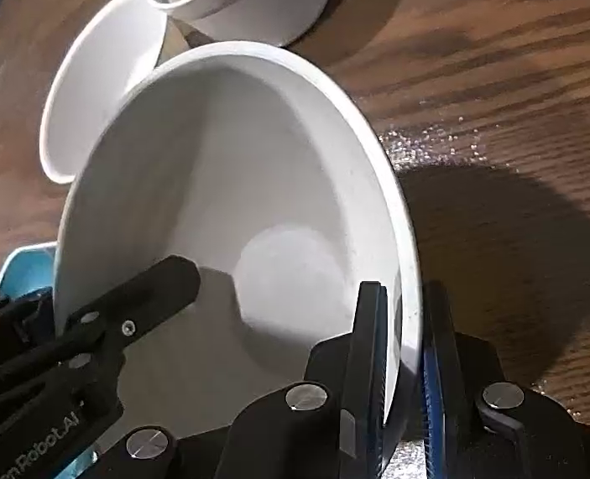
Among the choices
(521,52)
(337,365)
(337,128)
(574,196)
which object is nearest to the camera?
(337,365)

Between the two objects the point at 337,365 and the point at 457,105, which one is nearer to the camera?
the point at 337,365

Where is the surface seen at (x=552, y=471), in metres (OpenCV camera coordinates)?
(0.034, 0.034, 0.061)

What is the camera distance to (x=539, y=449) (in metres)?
0.065

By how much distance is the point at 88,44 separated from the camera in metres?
0.288

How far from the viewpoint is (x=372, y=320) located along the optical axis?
10.3 cm

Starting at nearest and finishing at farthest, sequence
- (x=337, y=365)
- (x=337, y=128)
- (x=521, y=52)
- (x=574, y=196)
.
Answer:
(x=337, y=365) < (x=337, y=128) < (x=574, y=196) < (x=521, y=52)

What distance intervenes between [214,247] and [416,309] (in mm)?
109

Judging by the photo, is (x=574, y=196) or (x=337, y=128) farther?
(x=574, y=196)

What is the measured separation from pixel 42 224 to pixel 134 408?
9.26 inches

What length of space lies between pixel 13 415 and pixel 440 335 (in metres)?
0.097

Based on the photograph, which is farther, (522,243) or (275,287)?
(275,287)

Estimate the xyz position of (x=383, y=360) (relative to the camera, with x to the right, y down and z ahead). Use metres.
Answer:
(0.016, 0.023, 0.097)

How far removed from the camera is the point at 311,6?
223mm

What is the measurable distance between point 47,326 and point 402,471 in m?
0.136

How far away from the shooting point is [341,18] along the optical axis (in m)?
0.227

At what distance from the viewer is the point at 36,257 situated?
0.288 m

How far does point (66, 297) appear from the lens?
0.177 meters

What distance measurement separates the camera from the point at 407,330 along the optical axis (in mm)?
95

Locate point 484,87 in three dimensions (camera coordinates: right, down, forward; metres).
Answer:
(0.070, -0.056, 0.176)

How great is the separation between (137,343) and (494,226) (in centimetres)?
13.4

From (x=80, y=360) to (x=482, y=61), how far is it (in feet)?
0.560

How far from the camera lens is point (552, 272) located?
0.149m
